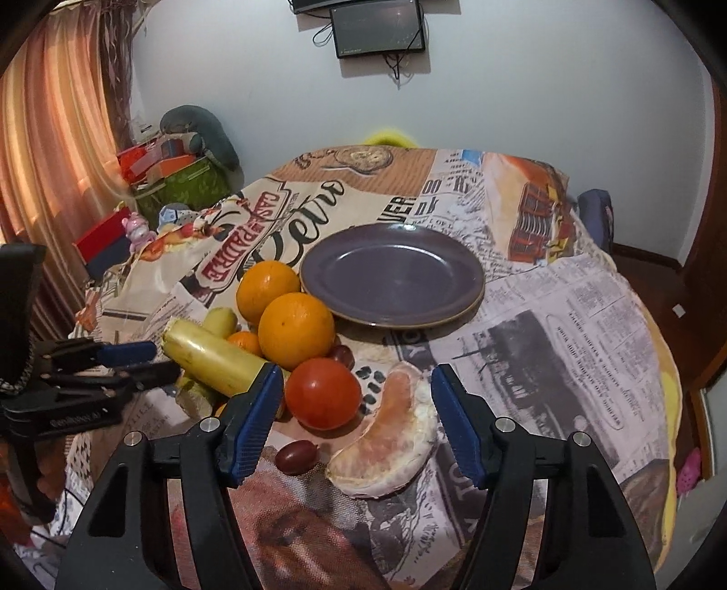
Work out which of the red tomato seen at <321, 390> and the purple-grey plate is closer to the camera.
The red tomato.
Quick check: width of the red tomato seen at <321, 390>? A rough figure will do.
5 centimetres.
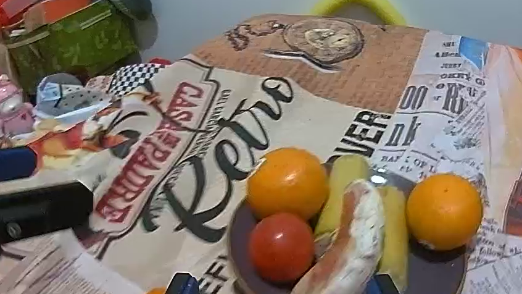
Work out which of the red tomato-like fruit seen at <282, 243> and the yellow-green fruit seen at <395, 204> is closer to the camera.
The red tomato-like fruit.
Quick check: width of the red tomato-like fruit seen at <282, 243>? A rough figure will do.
4 centimetres.
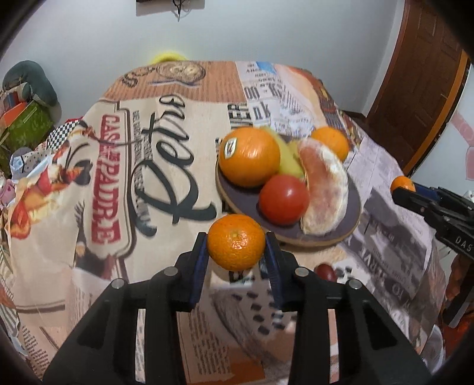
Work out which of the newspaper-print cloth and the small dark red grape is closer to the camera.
The small dark red grape.
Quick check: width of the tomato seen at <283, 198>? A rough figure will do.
5 centimetres.
